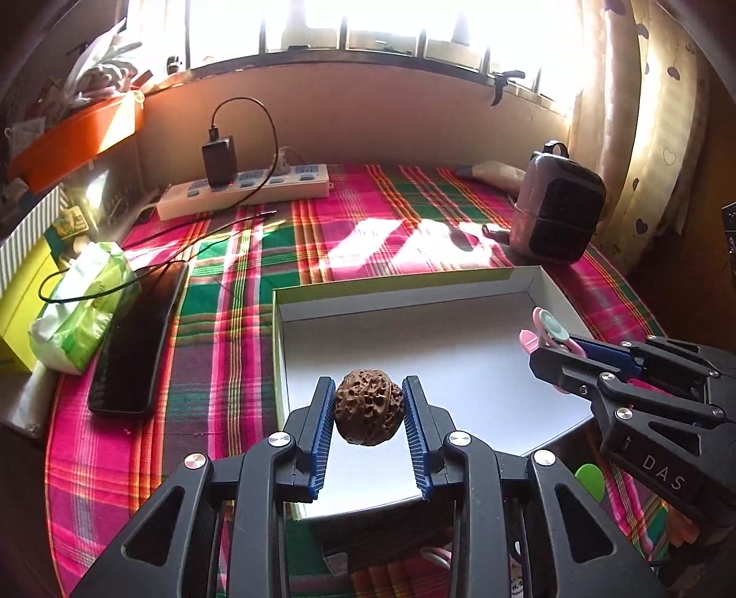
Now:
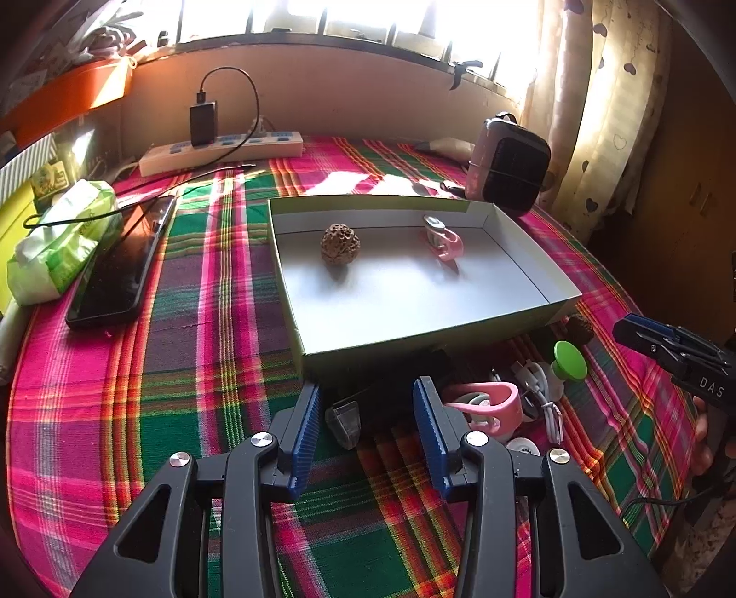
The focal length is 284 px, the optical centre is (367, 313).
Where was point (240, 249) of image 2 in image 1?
[251, 341]
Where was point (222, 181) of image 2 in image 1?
[239, 234]
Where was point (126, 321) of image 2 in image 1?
[143, 417]
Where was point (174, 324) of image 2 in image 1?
[186, 429]
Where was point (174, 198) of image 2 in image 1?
[186, 263]
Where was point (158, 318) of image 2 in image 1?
[171, 419]
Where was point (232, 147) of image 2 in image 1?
[251, 189]
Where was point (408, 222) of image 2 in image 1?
[441, 298]
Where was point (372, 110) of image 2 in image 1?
[408, 131]
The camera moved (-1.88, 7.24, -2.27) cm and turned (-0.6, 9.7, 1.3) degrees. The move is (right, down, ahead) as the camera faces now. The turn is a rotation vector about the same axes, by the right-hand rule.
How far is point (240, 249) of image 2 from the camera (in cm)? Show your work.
Same point in image 1: (251, 341)
Lens distortion: too large to triangulate
Estimated depth: about 20.6 cm
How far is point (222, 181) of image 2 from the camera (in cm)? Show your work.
Same point in image 1: (239, 234)
Lens distortion: too large to triangulate
Estimated depth: about 28.6 cm
